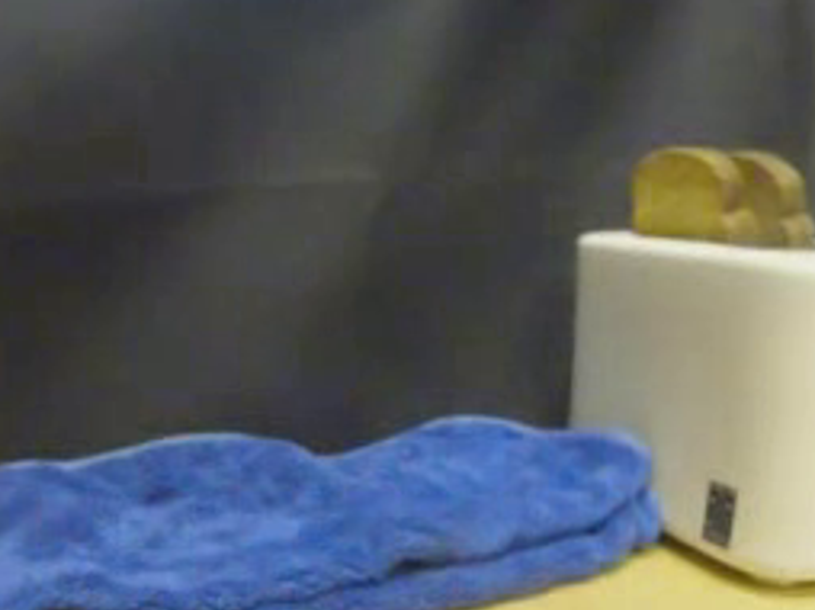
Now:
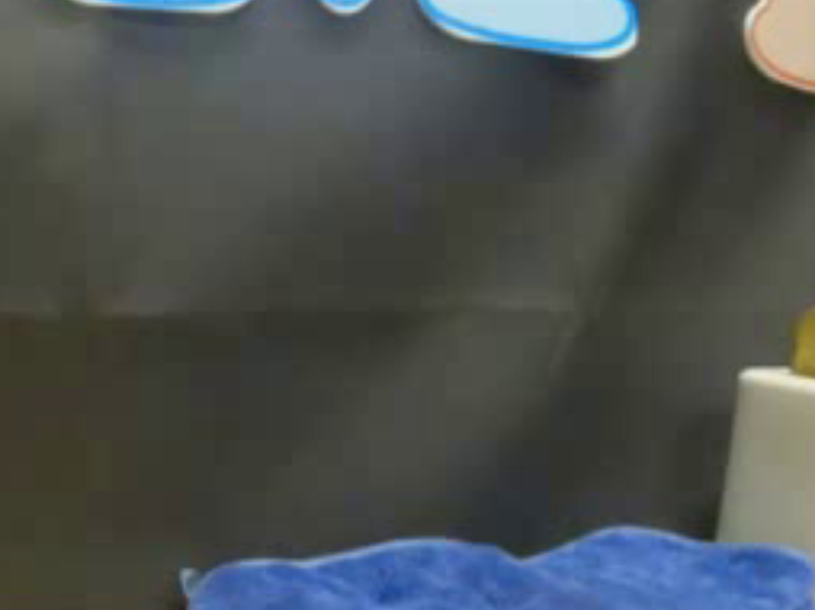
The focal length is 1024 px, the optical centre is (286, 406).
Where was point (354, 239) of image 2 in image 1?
[99, 126]
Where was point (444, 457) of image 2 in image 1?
[238, 346]
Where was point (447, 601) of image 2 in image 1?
[215, 501]
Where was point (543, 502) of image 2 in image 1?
[367, 391]
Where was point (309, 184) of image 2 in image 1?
[44, 75]
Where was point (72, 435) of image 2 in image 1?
out of view
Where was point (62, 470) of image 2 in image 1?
out of view
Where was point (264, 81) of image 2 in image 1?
out of view
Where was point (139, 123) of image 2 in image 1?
out of view
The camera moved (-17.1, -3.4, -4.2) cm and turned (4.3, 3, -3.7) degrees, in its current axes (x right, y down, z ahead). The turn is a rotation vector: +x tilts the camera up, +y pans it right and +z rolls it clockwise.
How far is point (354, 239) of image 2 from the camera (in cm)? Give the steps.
Match in image 1: (99, 126)
Lens distortion: too large to triangulate
Depth by eye ≈ 62.2 cm
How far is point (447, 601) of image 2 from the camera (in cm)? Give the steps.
Match in image 1: (215, 501)
Lens distortion: too large to triangulate
Depth by eye ≈ 59.9 cm
